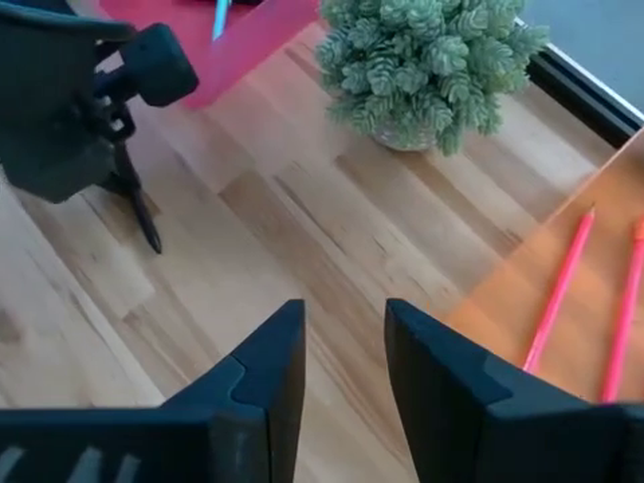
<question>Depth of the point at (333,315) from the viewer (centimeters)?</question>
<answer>33.9 centimeters</answer>
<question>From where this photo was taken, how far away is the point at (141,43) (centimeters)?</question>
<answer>25.5 centimeters</answer>
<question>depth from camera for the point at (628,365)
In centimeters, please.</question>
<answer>32.7 centimeters</answer>
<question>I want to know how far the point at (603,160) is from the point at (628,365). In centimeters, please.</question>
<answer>16.8 centimeters</answer>
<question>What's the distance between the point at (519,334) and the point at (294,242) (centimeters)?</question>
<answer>18.8 centimeters</answer>
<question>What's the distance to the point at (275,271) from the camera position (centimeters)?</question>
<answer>34.9 centimeters</answer>
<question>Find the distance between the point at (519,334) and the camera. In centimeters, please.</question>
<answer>33.5 centimeters</answer>
